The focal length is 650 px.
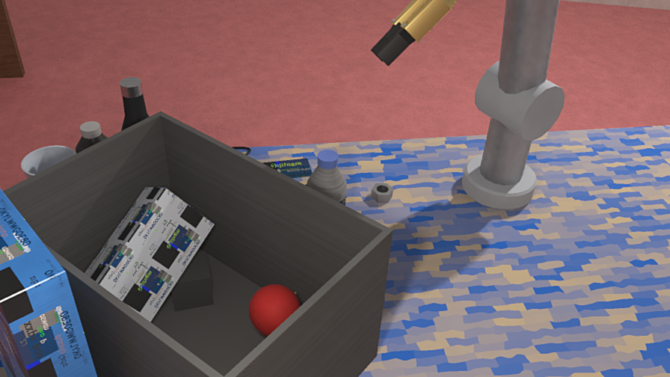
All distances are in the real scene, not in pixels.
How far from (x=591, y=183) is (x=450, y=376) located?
20.69 inches

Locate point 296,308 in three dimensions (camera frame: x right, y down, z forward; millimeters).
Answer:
(-47, 147, 795)

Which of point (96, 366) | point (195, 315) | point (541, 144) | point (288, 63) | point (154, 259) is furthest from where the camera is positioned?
point (288, 63)

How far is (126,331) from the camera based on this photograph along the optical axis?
2.060ft

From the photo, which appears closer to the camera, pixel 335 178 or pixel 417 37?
pixel 417 37

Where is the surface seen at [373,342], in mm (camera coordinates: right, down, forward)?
(48, 194, 818)

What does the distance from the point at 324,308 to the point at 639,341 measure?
495mm

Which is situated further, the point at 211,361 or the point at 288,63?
the point at 288,63

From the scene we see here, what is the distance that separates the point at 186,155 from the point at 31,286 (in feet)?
1.264

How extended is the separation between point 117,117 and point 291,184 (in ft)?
6.154

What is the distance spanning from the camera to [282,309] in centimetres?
78.2

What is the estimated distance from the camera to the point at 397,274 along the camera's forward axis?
969 mm

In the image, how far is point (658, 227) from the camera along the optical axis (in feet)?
3.547

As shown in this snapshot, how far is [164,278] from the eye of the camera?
2.663 feet

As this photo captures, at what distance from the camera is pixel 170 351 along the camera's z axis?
58.3cm

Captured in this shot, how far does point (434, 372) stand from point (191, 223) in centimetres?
36.5

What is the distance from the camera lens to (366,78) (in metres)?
2.788

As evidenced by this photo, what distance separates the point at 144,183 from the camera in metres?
0.910

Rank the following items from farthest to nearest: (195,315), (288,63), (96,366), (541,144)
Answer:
(288,63), (541,144), (195,315), (96,366)

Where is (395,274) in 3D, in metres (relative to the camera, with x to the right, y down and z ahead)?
(0.090, 0.128, 0.970)

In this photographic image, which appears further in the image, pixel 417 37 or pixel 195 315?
pixel 195 315

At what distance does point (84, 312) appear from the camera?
2.225 ft

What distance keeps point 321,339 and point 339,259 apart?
134mm
